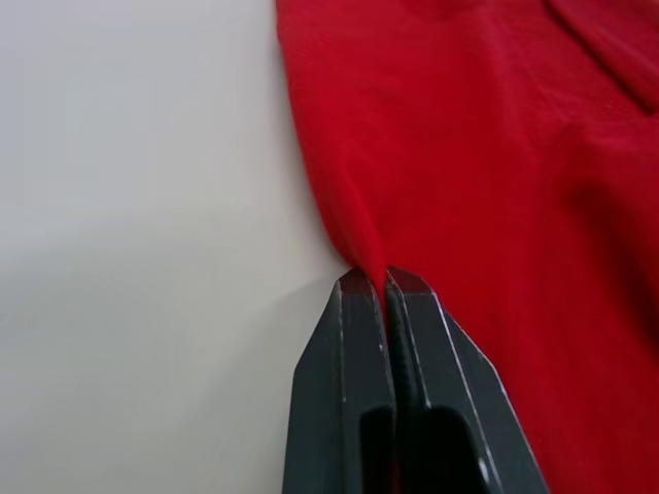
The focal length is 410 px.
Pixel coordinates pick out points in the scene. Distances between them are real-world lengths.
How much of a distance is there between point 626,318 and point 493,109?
0.075 meters

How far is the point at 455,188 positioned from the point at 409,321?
61 millimetres

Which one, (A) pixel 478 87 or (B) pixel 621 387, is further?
(A) pixel 478 87

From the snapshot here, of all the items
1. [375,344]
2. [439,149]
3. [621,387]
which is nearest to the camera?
[375,344]

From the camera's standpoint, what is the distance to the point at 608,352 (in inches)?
3.71

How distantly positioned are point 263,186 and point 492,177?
0.067m

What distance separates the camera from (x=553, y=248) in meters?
0.109

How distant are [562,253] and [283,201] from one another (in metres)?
0.077

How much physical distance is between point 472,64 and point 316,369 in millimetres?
132

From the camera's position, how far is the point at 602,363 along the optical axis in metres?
0.093

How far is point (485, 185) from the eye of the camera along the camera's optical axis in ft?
0.385

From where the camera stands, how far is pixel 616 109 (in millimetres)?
144

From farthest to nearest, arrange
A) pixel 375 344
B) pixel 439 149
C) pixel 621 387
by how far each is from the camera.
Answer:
pixel 439 149
pixel 621 387
pixel 375 344

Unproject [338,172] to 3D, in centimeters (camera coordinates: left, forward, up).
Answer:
(-0.2, 10.5, 1.9)

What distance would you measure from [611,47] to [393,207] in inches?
5.12

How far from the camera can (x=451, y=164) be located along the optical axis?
0.400 ft

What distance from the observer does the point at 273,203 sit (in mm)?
114

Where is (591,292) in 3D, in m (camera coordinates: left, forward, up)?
(-0.067, 0.103, -0.012)

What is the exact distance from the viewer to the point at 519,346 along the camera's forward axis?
89 mm

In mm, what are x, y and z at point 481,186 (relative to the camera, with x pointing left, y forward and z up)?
(-44, 117, 17)

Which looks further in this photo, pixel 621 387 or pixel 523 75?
pixel 523 75

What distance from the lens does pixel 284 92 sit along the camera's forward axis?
0.454 ft
